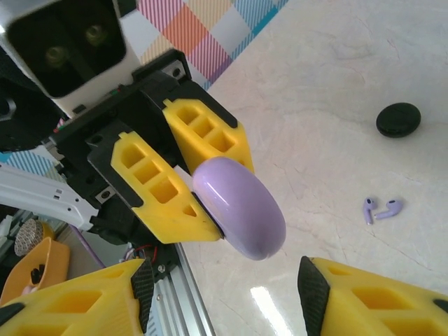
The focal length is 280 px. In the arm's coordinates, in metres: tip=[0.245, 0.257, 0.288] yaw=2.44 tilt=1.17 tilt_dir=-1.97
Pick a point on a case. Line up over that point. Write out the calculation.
Case: at (241, 206)
Where the gripper would land: (382, 330)
Offset right in the image ≈ 0.007 m (measured parallel to the ground, though from here the point appears left of the landing spot)
Offset up in the image ≈ 0.024 m
Image right, in the arm's axes = (cos(yaw), sin(yaw)) = (cos(2.44), sin(2.44)) = (-0.764, 0.645)
Image up, in the arm's axes = (-sin(yaw), cos(yaw)) = (-0.645, -0.764)
Move = offset right × image right + offset up × image up = 0.007 × (-0.764, 0.645) + 0.024 × (-0.645, -0.764) = (-0.021, -0.014) m
Target = tip + move = (0.245, 0.257) + (-0.021, -0.014) = (0.224, 0.243) m
Length of the move = √((-0.021)² + (-0.014)²) = 0.025 m
Already lined up (within 0.02 m)? 0.025 ≥ 0.02, so no
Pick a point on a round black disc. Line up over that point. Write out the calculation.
Round black disc: at (398, 119)
Where the gripper would land: (382, 330)
Offset right in the image ≈ 0.094 m
Offset up in the image ≈ 0.227 m
Image right, in the arm's axes = (cos(yaw), sin(yaw)) = (cos(2.44), sin(2.44)) = (-0.764, 0.645)
Image up, in the arm's axes = (-sin(yaw), cos(yaw)) = (-0.645, -0.764)
Move = offset right × image right + offset up × image up = 0.094 × (-0.764, 0.645) + 0.227 × (-0.645, -0.764) = (-0.218, -0.113) m
Target = tip + move = (0.245, 0.257) + (-0.218, -0.113) = (0.027, 0.144) m
Length of the move = √((-0.218)² + (-0.113)²) = 0.246 m
Already lined up (within 0.02 m)? 0.246 ≥ 0.02, so no
